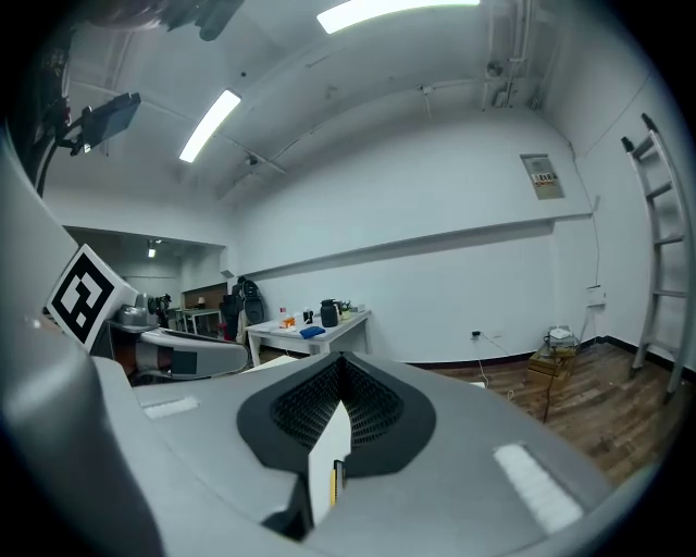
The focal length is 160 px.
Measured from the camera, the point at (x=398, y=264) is 1.7 m away.
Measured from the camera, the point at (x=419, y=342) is 1.6 m away.
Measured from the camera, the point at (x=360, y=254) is 1.9 m away.
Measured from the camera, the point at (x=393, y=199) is 1.6 m away.
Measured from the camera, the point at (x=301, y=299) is 2.3 m away.
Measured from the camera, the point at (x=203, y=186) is 2.5 m away.
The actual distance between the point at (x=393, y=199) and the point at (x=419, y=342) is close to 1.6 m.
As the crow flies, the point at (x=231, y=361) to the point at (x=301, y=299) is 2.3 m.
